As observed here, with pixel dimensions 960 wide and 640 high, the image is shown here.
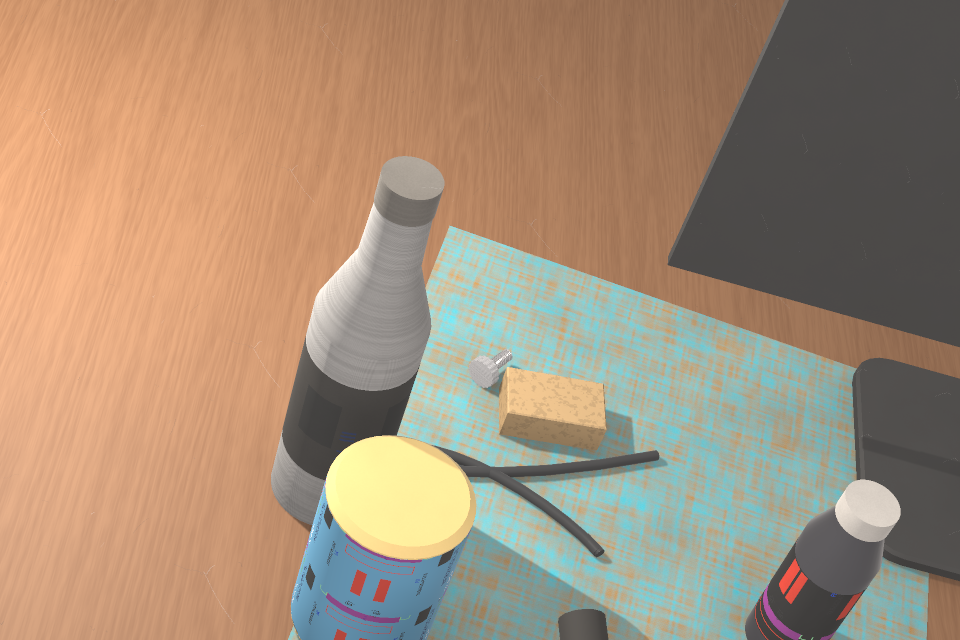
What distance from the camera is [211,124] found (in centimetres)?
110.0

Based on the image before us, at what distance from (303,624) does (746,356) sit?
384 mm

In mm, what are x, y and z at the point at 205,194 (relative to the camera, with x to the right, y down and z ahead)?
(-177, -81, 1052)

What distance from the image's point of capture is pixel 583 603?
900 mm

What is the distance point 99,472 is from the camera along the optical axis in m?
0.881

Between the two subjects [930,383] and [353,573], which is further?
[930,383]

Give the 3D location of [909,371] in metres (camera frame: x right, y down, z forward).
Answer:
(0.286, 0.034, 1.086)

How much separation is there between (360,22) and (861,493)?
0.574 m

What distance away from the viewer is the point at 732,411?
1.033 m

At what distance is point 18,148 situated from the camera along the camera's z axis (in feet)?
3.407

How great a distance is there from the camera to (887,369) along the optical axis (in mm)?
1082

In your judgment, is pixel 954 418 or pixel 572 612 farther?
pixel 954 418

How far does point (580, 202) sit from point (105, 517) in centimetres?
42.9

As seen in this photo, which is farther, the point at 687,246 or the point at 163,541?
the point at 687,246

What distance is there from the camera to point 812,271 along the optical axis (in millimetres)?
933

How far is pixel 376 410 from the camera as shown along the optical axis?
0.826 meters

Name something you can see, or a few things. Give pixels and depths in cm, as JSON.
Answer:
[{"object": "bolt", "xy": [488, 368], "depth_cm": 98.0}]

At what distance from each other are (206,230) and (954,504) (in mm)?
497
